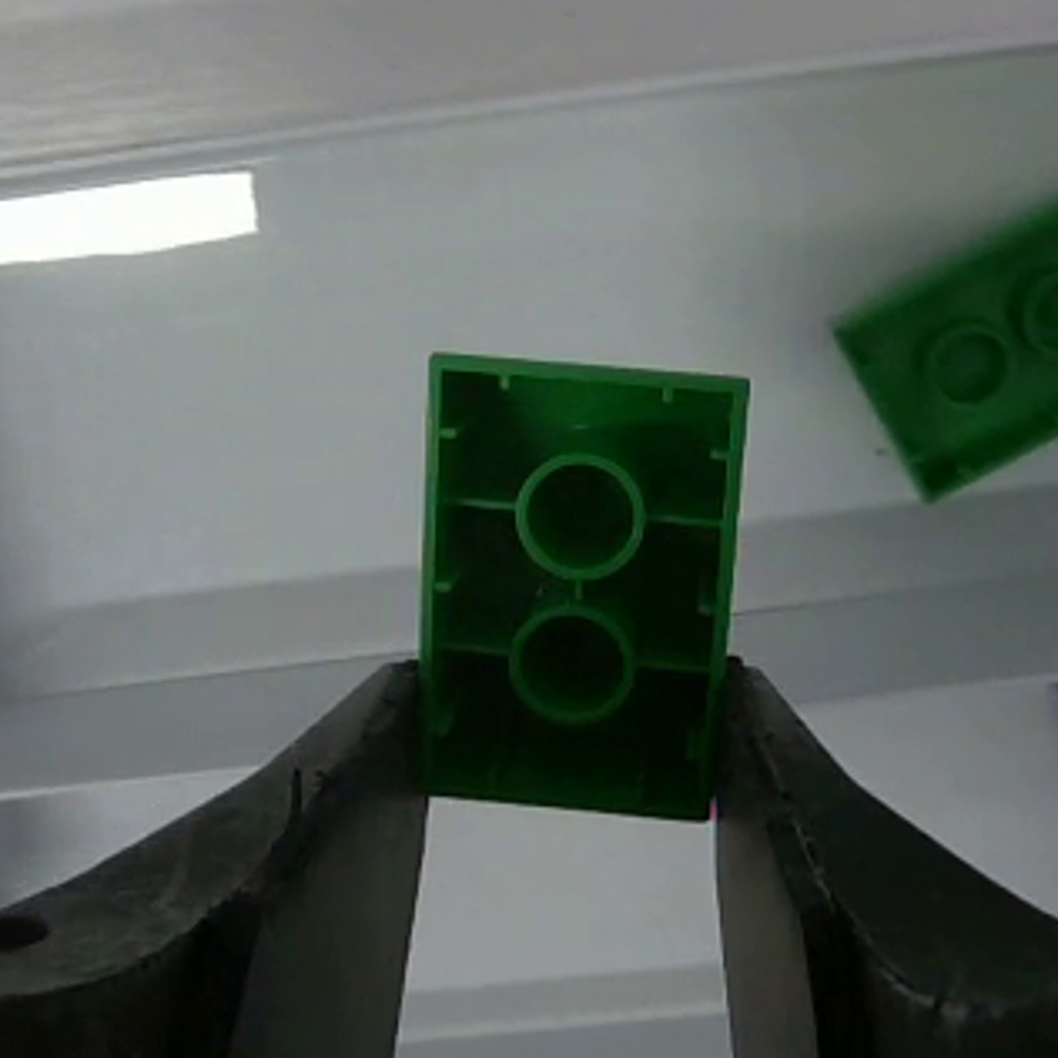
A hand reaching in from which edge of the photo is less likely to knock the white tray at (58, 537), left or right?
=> Right
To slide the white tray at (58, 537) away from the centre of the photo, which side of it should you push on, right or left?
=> Right
